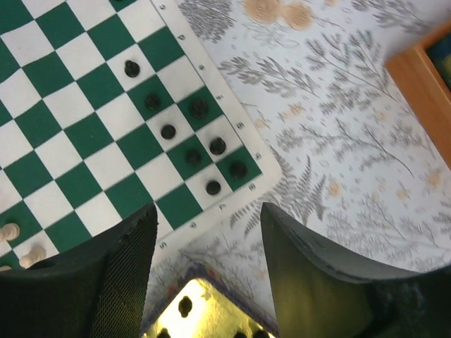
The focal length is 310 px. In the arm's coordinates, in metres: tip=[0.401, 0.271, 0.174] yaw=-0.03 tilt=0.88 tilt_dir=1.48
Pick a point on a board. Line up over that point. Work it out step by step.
Board: pixel (18, 60)
Spot straight below the gripper: (200, 190)
Gap right in the image ≈ -0.183 m
Gap up in the image ≈ 0.134 m
Image right, in the arm's axes = (cos(yaw), sin(yaw)) = (cos(-0.03), sin(-0.03)) = (1.000, -0.030)
Image up, in the arm's axes = (-sin(yaw), cos(yaw)) = (0.030, 1.000)
Move = gap right · image right + gap up · image up = -0.183 · (1.000, -0.030) + 0.134 · (0.030, 1.000) = (-0.179, 0.139) m
New position = tip + move = (0.401, 0.271) + (-0.179, 0.139) = (0.222, 0.410) m
Length of the move = √((-0.179)² + 0.139²) = 0.227 m
Lined up already (within 0.02 m)? 0.227 ≥ 0.02, so no
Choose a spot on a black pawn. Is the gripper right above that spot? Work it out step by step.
Black pawn: pixel (132, 68)
Spot straight below the gripper: (200, 190)
Gap right in the image ≈ -0.069 m
Gap up in the image ≈ 0.125 m
Image right, in the arm's axes = (cos(yaw), sin(yaw)) = (cos(-0.03), sin(-0.03)) = (1.000, -0.030)
Image up, in the arm's axes = (-sin(yaw), cos(yaw)) = (0.030, 1.000)
Move = gap right · image right + gap up · image up = -0.069 · (1.000, -0.030) + 0.125 · (0.030, 1.000) = (-0.065, 0.127) m
New position = tip + move = (0.401, 0.271) + (-0.065, 0.127) = (0.336, 0.398) m
Length of the move = √((-0.065)² + 0.127²) = 0.143 m
Lined up (within 0.02 m)? 0.143 ≥ 0.02, so no
